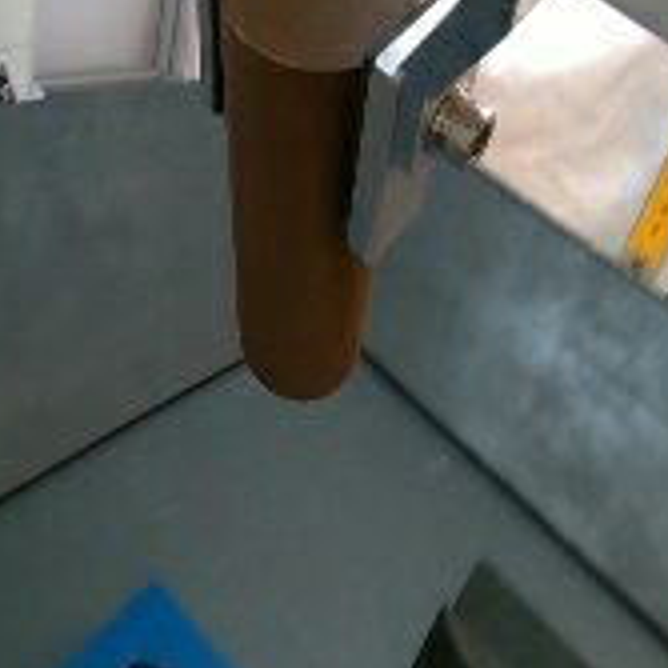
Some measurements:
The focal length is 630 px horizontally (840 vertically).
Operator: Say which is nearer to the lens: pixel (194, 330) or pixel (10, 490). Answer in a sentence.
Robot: Of the two, pixel (194, 330) and pixel (10, 490), the one nearest the camera is pixel (10, 490).
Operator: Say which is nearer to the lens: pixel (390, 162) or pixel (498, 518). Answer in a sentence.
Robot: Of the two, pixel (390, 162) and pixel (498, 518), the one nearest the camera is pixel (390, 162).
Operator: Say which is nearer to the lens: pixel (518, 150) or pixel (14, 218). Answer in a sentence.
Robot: Of the two, pixel (518, 150) and pixel (14, 218), the one nearest the camera is pixel (14, 218).
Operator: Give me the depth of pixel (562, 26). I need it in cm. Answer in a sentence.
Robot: Pixel (562, 26) is at a depth of 71 centimetres.
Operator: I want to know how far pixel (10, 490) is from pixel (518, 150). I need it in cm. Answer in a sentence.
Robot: Measured in 3D, the distance from pixel (10, 490) to pixel (518, 150) is 62 centimetres.
